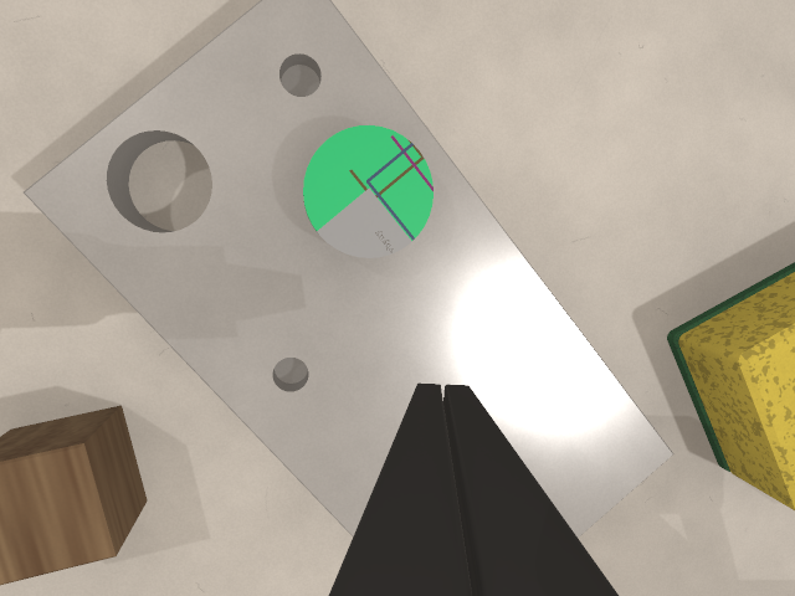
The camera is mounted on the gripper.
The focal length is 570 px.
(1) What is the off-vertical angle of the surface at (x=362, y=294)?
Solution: 90 degrees.
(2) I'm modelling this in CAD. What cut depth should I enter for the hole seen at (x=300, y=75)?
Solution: 12 millimetres.
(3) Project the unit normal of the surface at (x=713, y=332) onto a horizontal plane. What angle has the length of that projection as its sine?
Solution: 90 degrees.
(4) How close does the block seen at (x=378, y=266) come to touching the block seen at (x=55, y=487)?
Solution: 31 millimetres.
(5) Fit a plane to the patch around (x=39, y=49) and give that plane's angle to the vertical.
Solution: 90 degrees.
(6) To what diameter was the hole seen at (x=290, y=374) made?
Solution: 11 millimetres.
